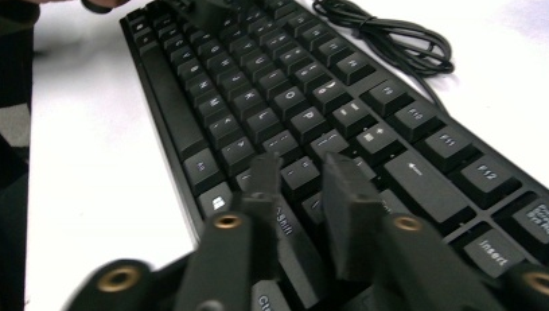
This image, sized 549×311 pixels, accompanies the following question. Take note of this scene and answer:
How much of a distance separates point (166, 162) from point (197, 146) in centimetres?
3.0

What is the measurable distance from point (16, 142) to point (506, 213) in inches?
62.13

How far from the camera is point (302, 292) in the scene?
4.16 inches

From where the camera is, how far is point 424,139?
131mm

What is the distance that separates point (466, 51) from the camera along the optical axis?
18.1 cm

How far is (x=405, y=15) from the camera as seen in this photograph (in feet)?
0.697

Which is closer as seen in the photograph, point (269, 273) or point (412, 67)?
point (269, 273)

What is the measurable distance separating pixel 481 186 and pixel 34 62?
0.368m

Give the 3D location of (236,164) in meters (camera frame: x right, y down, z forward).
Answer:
(-0.019, 0.005, 0.143)

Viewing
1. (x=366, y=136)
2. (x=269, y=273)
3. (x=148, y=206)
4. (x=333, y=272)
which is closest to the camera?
(x=269, y=273)

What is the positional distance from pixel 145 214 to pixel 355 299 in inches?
4.44

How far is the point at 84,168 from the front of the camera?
184 mm

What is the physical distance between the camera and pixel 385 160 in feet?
0.429

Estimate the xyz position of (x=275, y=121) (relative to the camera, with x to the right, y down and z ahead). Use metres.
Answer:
(0.000, -0.017, 0.151)

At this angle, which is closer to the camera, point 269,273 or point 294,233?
point 269,273

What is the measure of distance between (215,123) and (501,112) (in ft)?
0.488

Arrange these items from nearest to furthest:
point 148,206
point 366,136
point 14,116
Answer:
point 366,136
point 148,206
point 14,116

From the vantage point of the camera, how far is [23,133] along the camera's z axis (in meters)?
1.212

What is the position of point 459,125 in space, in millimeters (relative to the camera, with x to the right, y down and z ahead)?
(82, -13, 129)

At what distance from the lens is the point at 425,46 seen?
0.621 ft

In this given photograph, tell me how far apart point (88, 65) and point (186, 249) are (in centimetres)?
21.0

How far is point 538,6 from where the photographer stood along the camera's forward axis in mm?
192
